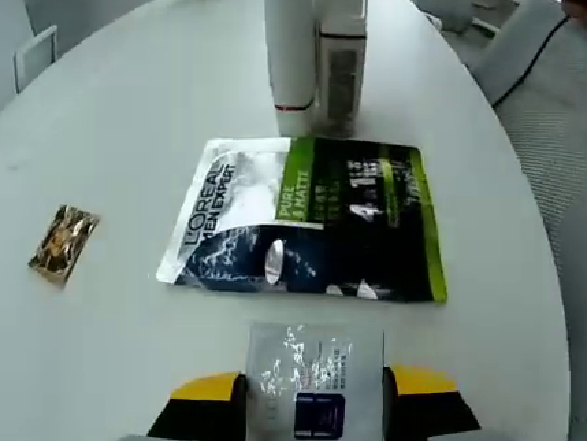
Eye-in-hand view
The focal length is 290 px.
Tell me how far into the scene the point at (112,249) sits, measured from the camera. approximately 16.5 cm
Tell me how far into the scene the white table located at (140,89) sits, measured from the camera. approximately 29.8 cm
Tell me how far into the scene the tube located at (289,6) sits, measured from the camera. approximately 12.2 cm
